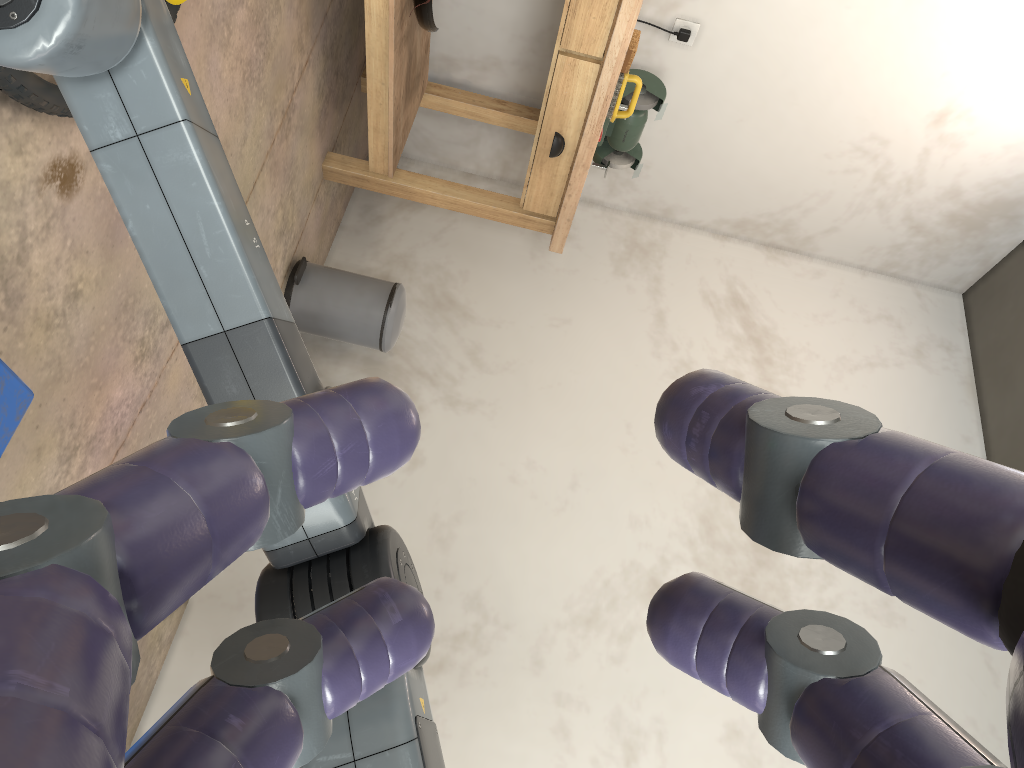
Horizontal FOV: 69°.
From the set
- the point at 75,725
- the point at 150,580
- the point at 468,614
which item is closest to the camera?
the point at 75,725

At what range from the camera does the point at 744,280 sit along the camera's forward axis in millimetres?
3202

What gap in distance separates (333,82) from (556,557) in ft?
5.720

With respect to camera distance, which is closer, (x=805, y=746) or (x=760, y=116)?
(x=805, y=746)

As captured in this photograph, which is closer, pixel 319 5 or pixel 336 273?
pixel 319 5

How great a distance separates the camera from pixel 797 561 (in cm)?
261.4

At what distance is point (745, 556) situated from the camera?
2595 millimetres

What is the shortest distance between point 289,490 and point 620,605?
2.464 metres

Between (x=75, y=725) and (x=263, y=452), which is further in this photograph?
(x=263, y=452)

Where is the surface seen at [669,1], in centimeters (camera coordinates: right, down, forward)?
(51.6, -125.2, 245.3)

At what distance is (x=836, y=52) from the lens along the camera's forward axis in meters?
2.497

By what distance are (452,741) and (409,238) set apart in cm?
186.5

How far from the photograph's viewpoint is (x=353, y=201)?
310.0 cm

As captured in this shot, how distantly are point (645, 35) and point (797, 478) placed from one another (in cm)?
277.4

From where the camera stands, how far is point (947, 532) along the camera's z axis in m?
0.089

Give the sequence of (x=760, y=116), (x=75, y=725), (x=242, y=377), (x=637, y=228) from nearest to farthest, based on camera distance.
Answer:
(x=75, y=725), (x=242, y=377), (x=760, y=116), (x=637, y=228)

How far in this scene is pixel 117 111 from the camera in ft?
1.467

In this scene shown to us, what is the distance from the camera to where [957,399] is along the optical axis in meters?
3.059

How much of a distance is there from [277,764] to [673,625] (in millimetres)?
75

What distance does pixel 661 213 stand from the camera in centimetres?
326.6

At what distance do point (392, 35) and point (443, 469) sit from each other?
1366 millimetres

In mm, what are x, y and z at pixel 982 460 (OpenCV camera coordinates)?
(61, 10, 97)

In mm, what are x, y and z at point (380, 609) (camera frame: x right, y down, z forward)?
(-26, 44, 147)
